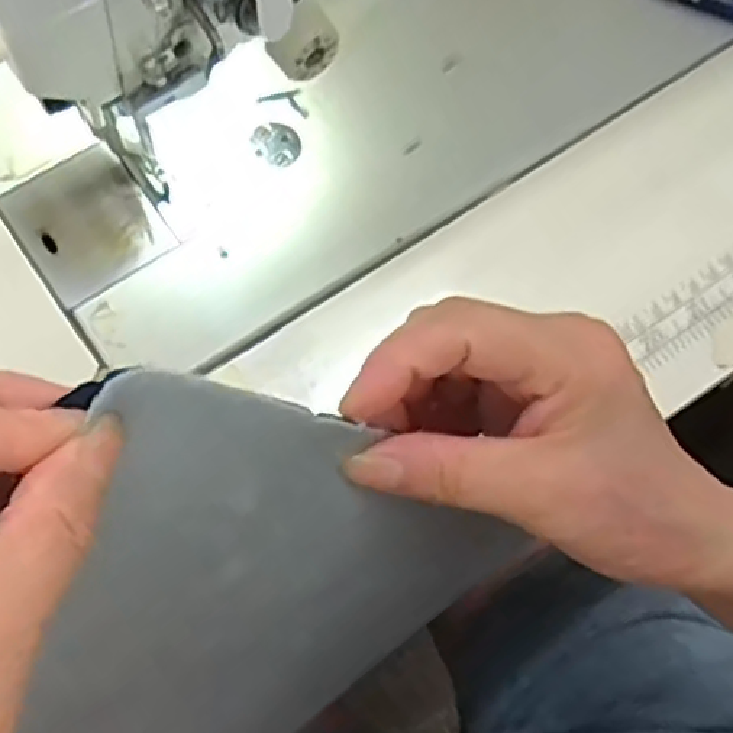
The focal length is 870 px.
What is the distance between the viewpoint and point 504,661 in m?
0.532

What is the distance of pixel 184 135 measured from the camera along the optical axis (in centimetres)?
39.2

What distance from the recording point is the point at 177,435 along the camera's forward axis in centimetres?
20.9

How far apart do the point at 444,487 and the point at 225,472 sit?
6.3 cm

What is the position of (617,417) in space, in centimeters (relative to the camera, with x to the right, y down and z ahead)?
(6.8, 1.5, 24.2)

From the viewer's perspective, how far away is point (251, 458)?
8.94 inches

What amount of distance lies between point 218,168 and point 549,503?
225 mm

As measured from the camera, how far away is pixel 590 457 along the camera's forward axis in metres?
0.242

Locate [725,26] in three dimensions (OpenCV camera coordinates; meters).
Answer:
(0.162, -0.152, 0.426)

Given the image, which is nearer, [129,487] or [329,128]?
[129,487]

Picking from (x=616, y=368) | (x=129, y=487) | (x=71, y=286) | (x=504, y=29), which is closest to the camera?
(x=129, y=487)

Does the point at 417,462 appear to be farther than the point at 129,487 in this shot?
Yes

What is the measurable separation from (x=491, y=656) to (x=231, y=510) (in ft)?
1.206

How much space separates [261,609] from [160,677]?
0.039m

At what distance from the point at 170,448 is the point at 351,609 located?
11.6 centimetres

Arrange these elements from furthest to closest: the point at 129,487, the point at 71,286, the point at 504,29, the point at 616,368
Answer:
1. the point at 504,29
2. the point at 71,286
3. the point at 616,368
4. the point at 129,487

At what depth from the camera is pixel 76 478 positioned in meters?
0.179

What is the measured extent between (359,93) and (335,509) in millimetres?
219

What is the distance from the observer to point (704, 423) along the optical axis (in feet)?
2.322

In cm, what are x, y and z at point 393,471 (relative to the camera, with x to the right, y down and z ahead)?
(0.7, 3.1, 25.0)

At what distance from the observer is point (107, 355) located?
0.358 meters

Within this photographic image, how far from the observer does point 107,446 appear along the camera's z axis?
0.189m

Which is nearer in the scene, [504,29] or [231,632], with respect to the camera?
[231,632]
